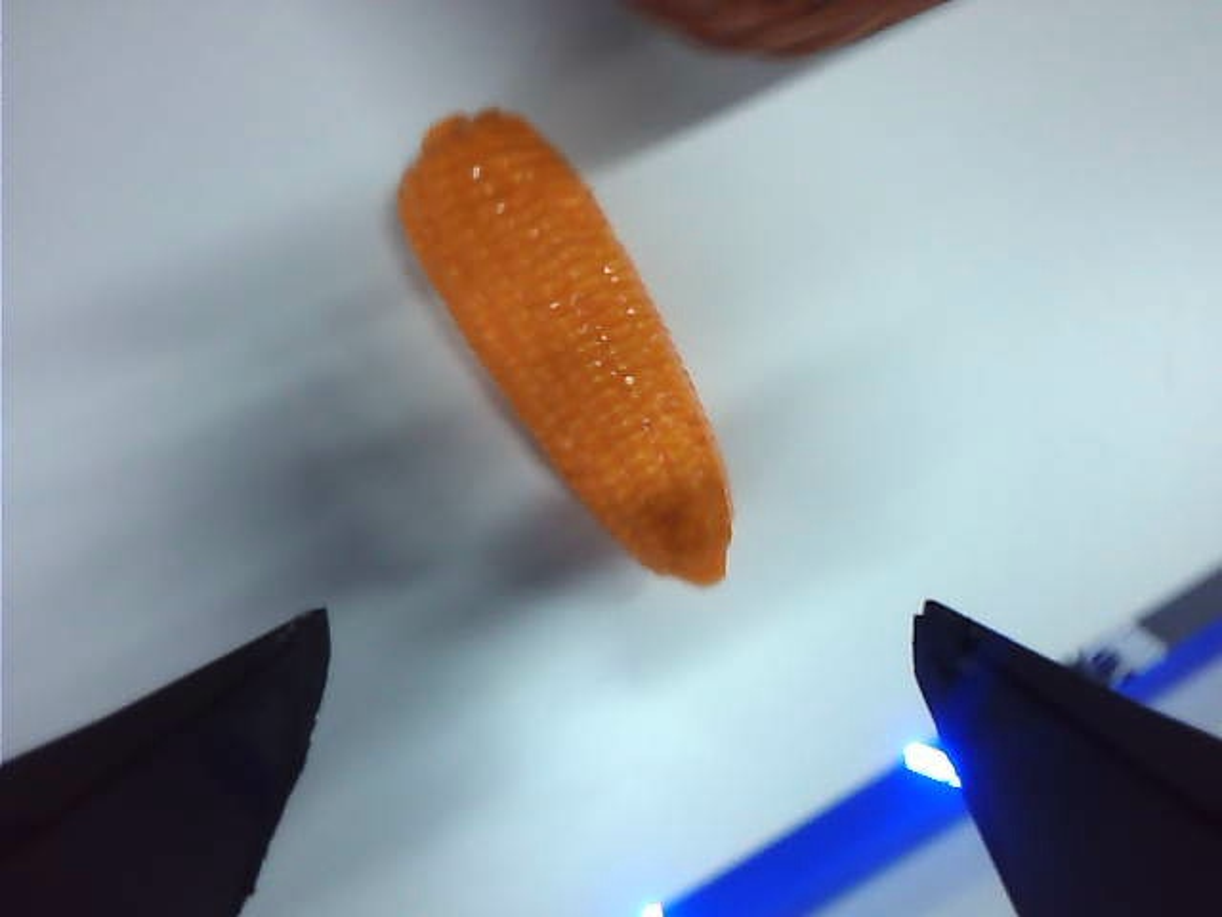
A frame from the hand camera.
### how long the orange corn in real life
In m, please. A rough figure will do. Just the number.
0.14

### How wide is the orange corn where the fingers would close on it, in m? A rough figure will do. Just the number.
0.05

### what depth is the orange corn at
In m, please. A rough figure will do. Just the number.
0.21

